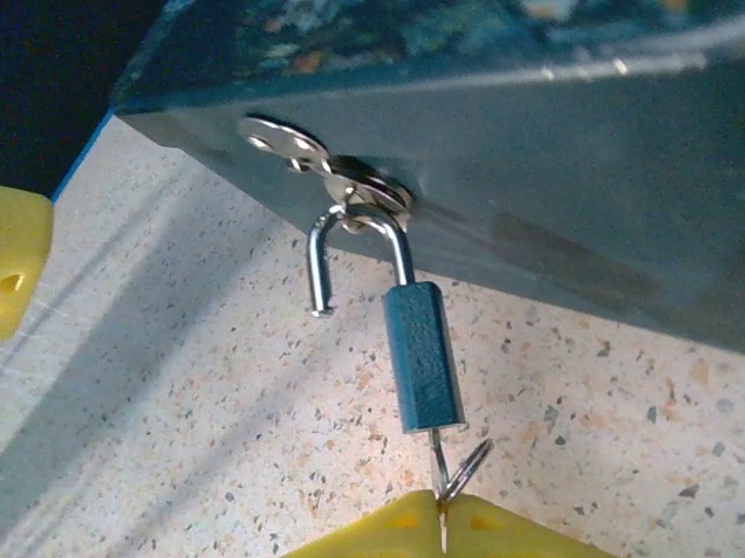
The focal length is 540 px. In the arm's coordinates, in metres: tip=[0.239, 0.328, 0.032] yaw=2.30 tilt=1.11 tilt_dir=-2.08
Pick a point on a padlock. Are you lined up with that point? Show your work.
Padlock: pixel (423, 359)
Spot straight below the gripper: (508, 542)
Offset right in the image ≈ 0.007 m (as if seen from straight overhead; perspective puts the point's pixel left of the landing spot)
Offset up in the image ≈ 0.023 m
Image right, in the arm's axes = (cos(yaw), sin(yaw)) = (cos(2.30), sin(2.30)) = (-0.666, 0.746)
Image up, in the arm's axes = (-sin(yaw), cos(yaw)) = (-0.746, -0.666)
Move = offset right × image right + offset up × image up = 0.007 × (-0.666, 0.746) + 0.023 × (-0.746, -0.666) = (-0.022, -0.010) m
New position = tip + move = (0.239, 0.328) + (-0.022, -0.010) = (0.217, 0.318) m
Distance to move = √((-0.022)² + (-0.010)²) = 0.024 m
Lined up (within 0.02 m)? 0.024 ≥ 0.02, so no
